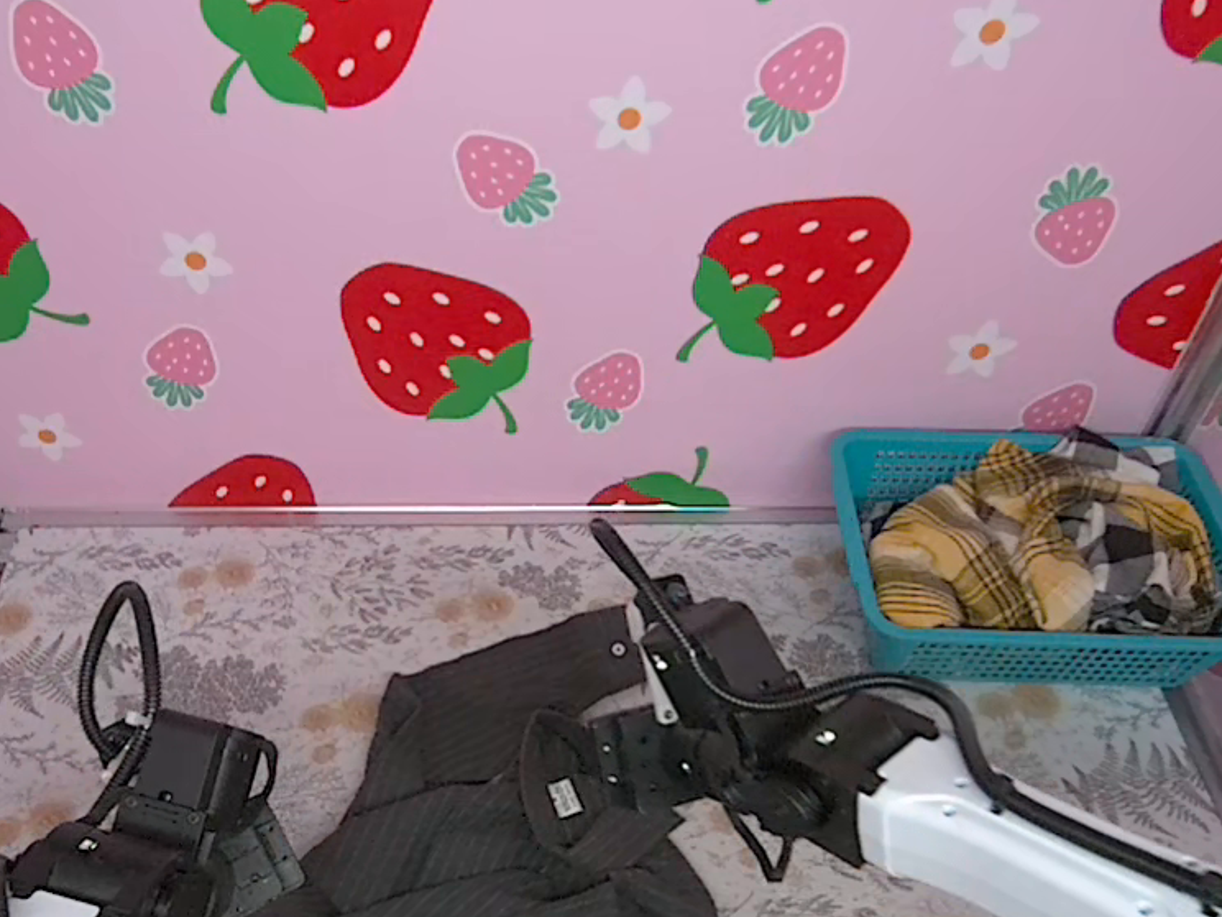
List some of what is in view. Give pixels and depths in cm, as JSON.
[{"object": "yellow plaid shirt", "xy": [927, 552], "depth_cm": 105.2}, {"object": "teal plastic basket", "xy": [871, 465], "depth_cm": 117.6}]
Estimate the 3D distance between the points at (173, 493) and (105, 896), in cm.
75.0
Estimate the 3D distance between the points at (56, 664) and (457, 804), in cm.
42.0
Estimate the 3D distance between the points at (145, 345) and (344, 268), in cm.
20.7
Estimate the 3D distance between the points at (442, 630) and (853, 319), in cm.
47.7
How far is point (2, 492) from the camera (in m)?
1.25
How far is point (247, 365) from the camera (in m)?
1.14
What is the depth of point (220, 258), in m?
1.05
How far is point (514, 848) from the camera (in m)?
0.98
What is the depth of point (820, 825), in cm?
61.6
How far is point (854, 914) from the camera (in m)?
0.96
